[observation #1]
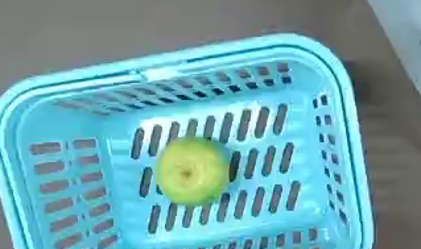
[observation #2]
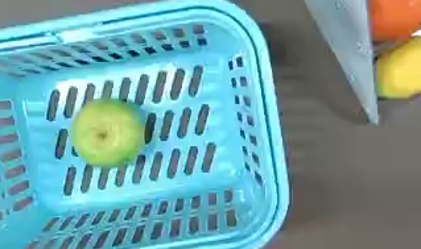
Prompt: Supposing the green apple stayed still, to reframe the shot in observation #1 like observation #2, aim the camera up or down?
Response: down

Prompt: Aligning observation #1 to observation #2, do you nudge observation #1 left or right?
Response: left

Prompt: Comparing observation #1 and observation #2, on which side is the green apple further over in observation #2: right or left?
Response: left

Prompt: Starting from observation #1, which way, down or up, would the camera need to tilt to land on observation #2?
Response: down

